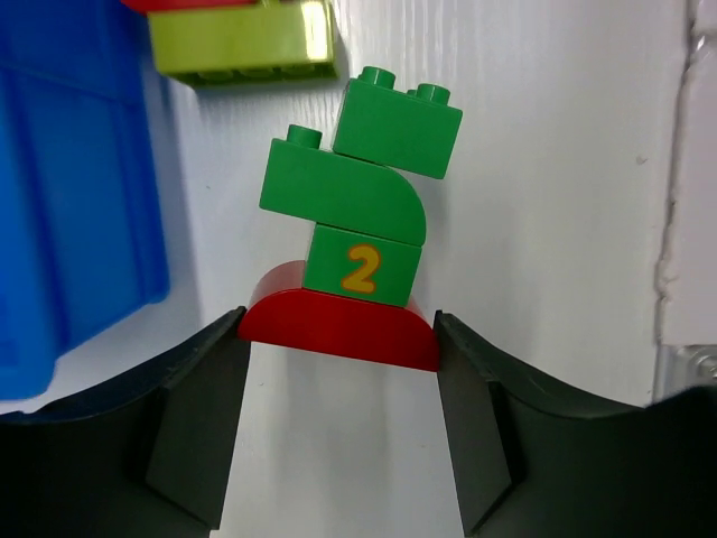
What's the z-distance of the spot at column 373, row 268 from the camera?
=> 5.0 in
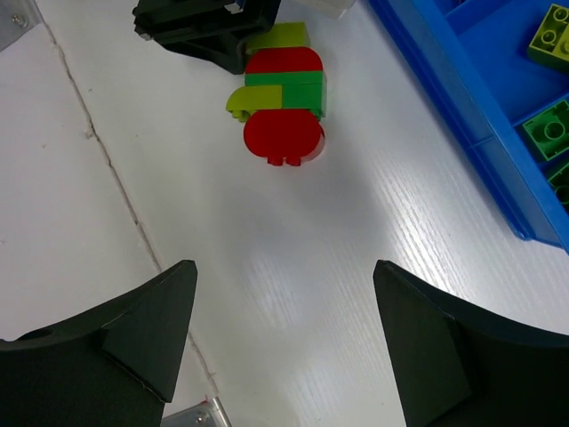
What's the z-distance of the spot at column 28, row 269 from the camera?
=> 14.4 in
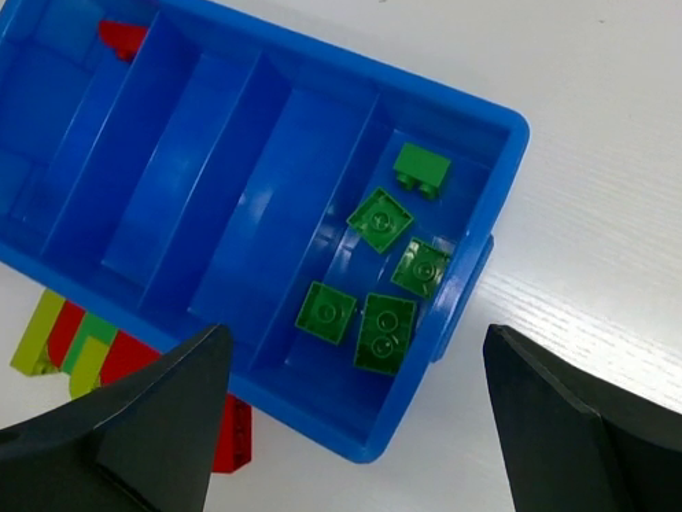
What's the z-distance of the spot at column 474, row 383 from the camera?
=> 13.5 in
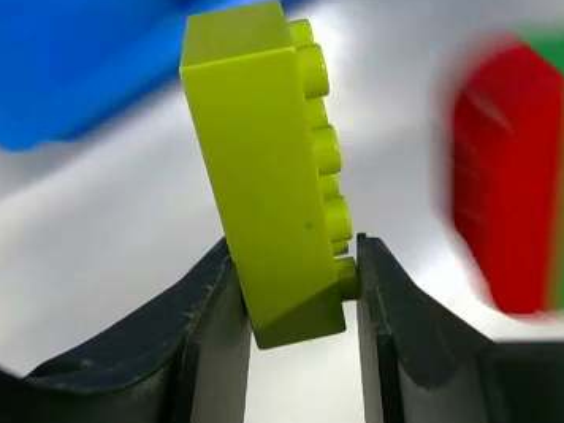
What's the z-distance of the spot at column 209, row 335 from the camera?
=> 3.6 in
